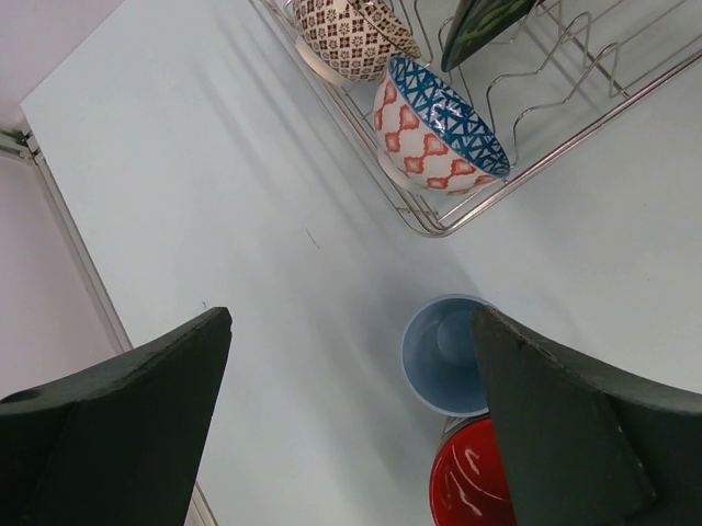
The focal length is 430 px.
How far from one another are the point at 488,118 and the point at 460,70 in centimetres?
5.1

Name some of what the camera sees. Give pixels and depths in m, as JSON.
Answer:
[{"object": "cup", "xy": [444, 353], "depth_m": 0.375}]

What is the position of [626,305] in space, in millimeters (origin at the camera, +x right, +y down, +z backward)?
(210, 35, -337)

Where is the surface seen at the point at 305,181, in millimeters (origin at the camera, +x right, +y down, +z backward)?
(-56, -80, -425)

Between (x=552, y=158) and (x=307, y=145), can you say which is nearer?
(x=552, y=158)

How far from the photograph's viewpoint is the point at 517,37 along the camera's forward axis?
37.3 centimetres

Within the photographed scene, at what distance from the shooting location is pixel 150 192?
0.48 meters

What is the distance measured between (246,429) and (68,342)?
24.5 centimetres

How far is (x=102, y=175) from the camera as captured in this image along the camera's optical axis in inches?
19.88

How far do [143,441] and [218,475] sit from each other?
40.5 centimetres

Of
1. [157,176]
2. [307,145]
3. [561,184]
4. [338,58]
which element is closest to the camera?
[338,58]

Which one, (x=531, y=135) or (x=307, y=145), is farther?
(x=307, y=145)

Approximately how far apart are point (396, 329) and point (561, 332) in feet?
0.45

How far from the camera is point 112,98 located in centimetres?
50.8

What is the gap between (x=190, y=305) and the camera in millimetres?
456

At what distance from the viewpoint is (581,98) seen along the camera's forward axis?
355 mm

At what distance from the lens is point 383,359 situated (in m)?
0.39

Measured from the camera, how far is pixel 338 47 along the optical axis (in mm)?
314
